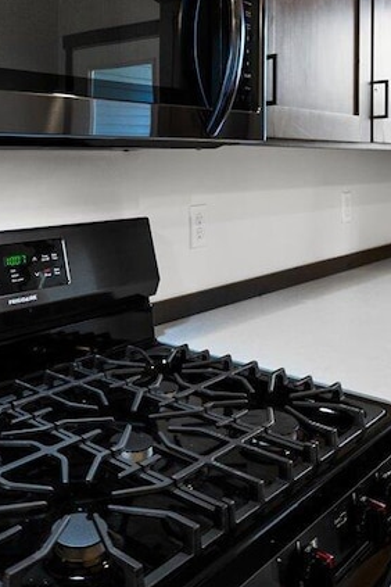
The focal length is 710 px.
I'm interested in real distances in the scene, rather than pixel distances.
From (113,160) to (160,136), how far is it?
46cm

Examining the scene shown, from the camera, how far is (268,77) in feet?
4.66

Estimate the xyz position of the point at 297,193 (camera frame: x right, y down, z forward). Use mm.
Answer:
(312, -313, 2194)

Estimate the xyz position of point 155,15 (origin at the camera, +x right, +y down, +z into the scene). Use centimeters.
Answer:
(-6, -44, 106)

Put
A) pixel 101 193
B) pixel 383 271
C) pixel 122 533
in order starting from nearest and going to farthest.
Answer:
1. pixel 122 533
2. pixel 101 193
3. pixel 383 271

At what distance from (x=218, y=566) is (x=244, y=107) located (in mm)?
779

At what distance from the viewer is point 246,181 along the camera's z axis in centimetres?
195

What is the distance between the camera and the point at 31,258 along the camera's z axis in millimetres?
1301

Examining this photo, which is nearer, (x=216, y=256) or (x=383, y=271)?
(x=216, y=256)

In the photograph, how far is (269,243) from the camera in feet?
6.86

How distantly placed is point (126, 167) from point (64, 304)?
1.25 ft

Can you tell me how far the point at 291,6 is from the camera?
147 cm

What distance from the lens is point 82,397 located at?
123 cm

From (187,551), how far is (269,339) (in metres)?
0.86

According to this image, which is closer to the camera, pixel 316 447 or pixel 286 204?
pixel 316 447

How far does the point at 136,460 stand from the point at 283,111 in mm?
816

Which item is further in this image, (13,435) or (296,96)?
(296,96)

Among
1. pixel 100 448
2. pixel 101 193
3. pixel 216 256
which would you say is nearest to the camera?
pixel 100 448

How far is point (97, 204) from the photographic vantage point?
4.93 ft

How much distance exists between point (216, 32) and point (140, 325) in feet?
2.19

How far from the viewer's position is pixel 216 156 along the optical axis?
1825 millimetres

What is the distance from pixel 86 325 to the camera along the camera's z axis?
140 centimetres

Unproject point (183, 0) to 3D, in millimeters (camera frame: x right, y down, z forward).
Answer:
(-17, -475, 1090)
